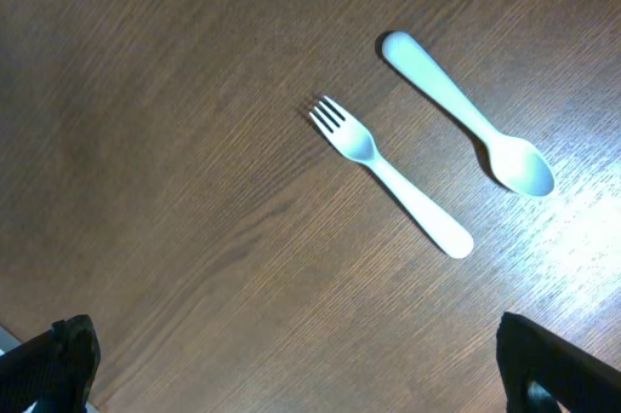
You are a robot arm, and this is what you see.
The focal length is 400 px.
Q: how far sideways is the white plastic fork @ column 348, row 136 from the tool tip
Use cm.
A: 4.4 centimeters right
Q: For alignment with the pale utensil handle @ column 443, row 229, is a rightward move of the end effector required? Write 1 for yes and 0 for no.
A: 1
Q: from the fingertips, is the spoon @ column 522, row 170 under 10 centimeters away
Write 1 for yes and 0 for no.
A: 0
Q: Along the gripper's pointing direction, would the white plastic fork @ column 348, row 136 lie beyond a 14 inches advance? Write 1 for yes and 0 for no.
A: 0
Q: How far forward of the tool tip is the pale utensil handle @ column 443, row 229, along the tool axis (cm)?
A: roughly 18.7 centimeters
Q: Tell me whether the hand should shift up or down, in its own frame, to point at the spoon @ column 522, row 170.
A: down
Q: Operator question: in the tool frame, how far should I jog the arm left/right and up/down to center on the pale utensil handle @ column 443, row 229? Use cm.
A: 11.6 centimeters right / 7.6 centimeters down
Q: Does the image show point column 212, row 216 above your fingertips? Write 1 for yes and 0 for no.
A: 1
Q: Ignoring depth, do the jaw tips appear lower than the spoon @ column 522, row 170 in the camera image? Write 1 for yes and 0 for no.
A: 1
